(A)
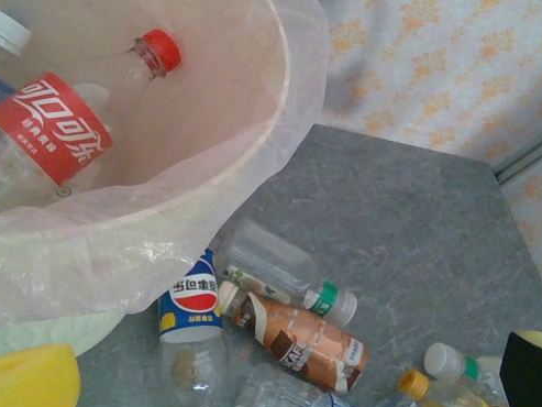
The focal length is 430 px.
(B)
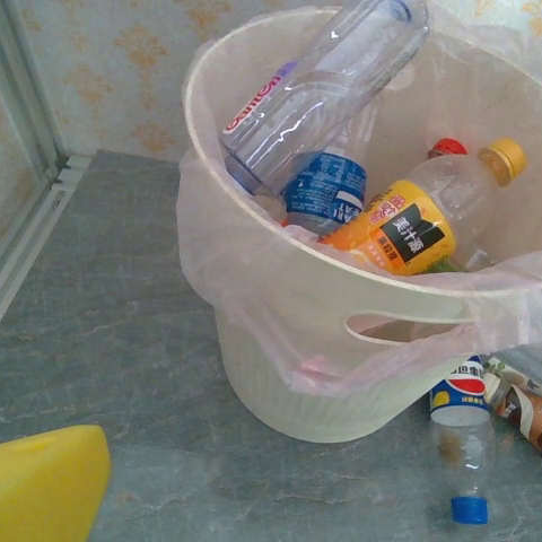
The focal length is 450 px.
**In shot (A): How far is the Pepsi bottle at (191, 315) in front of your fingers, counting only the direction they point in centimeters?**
22.7 cm.

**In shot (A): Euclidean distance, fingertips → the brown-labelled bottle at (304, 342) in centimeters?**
34.6 cm.

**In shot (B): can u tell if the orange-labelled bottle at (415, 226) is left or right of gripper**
Right.

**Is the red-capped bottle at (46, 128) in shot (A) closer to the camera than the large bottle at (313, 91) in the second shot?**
Yes.

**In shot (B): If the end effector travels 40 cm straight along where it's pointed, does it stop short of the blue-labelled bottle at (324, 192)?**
No.

